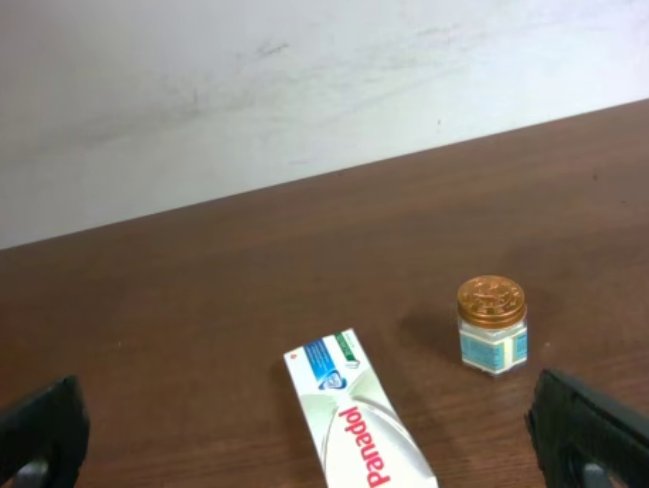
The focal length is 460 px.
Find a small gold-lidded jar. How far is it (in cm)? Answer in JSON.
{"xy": [489, 295], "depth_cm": 27.8}
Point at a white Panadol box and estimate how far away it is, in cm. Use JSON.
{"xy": [370, 454], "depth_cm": 23.4}
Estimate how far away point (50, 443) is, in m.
0.08
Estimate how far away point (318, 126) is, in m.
0.60
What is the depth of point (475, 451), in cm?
25.3
